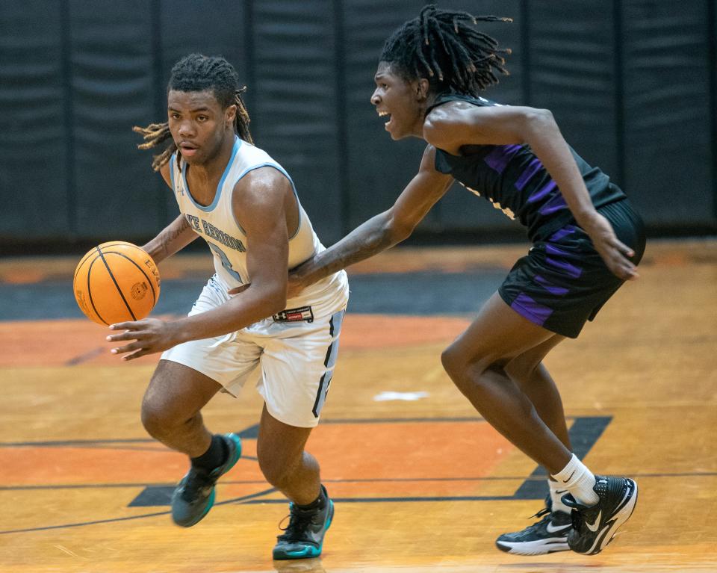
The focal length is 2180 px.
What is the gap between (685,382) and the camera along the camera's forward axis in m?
13.1

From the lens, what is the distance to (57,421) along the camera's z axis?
40.8 ft

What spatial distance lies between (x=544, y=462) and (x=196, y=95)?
1.70m

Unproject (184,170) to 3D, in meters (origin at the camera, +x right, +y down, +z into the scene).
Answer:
(-0.63, -0.42, 7.86)

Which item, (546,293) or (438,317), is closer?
(546,293)

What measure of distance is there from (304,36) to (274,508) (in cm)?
1897

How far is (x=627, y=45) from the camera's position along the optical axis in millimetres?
27062

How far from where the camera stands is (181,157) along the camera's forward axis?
7.86 m

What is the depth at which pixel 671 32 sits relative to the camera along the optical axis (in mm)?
27078

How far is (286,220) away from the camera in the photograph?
764 centimetres

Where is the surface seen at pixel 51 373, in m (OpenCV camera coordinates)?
(-2.14, 0.60, 15.20)

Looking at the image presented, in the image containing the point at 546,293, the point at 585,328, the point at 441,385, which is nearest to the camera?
the point at 546,293

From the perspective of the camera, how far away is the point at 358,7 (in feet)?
90.1

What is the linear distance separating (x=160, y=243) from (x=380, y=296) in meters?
13.0

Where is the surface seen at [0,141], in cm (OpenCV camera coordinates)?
(-462, -187, 2820)

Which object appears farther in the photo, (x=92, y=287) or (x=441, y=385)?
(x=441, y=385)

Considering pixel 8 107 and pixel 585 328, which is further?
pixel 8 107

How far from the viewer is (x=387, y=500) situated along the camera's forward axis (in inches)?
360

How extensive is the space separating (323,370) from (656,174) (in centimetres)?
1965

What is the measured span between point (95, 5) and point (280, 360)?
20.4 meters

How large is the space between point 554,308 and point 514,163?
51cm

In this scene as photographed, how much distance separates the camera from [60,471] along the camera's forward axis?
1037 cm

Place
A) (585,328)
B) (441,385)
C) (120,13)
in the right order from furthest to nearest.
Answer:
1. (120,13)
2. (585,328)
3. (441,385)
